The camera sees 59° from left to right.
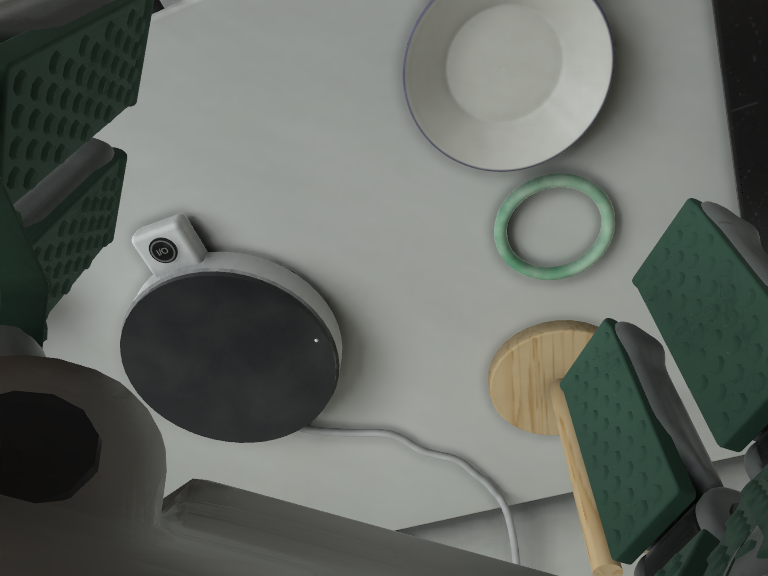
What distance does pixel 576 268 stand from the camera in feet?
1.428

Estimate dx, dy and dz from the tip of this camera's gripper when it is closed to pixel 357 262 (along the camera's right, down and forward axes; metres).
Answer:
(-0.018, -0.006, 0.322)

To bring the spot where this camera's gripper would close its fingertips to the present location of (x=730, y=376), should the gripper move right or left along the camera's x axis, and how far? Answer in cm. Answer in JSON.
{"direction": "right", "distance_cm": 5.1}

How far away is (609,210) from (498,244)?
6.9cm

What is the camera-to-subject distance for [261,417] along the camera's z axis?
0.489 metres

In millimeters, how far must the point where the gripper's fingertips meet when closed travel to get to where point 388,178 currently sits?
294

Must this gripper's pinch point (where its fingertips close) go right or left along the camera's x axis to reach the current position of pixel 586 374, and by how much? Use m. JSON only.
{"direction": "right", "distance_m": 0.042}

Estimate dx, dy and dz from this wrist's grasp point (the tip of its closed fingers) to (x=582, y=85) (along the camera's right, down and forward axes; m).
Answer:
(0.105, -0.097, 0.236)

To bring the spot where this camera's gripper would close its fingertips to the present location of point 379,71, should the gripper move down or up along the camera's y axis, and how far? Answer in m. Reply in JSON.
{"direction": "up", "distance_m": 0.110}

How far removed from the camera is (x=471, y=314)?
47.0 cm

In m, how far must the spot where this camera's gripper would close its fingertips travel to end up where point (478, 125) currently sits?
0.274

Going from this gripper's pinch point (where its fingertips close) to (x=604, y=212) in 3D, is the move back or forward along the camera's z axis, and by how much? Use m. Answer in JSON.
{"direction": "forward", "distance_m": 0.284}

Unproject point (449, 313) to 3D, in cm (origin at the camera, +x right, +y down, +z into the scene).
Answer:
(4.5, 1.8, 47.1)

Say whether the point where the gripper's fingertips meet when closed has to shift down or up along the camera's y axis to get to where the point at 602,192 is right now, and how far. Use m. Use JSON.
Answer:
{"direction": "up", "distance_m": 0.046}

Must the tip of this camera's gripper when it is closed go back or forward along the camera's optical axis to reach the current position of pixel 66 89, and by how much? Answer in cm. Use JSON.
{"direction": "back", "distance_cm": 3.8}

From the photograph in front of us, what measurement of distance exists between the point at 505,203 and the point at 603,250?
70 mm

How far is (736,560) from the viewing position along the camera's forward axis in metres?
0.067

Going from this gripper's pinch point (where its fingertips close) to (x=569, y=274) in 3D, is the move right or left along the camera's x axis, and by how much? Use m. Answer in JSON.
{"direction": "right", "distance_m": 0.118}

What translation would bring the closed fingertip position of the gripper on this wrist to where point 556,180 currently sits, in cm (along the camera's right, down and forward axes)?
(10.1, -5.3, 27.4)

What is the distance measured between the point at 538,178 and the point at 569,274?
0.070 m
